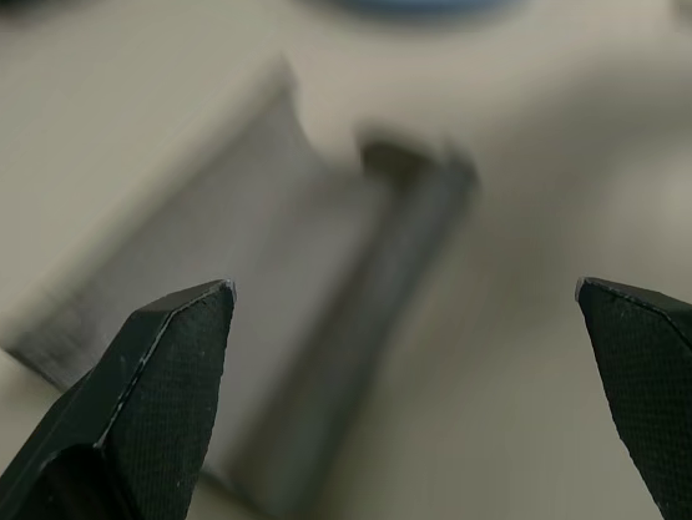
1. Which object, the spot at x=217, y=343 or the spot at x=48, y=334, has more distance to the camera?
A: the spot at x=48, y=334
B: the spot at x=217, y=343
A
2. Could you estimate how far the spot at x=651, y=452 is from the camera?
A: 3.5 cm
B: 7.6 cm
B
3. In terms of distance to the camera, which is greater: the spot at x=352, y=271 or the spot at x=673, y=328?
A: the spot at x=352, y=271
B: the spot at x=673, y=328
A
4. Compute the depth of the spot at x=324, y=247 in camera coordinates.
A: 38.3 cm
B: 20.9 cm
B
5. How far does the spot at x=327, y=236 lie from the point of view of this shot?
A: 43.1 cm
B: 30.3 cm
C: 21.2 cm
C
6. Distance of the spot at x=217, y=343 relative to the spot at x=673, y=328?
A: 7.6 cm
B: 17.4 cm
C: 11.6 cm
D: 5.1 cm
A
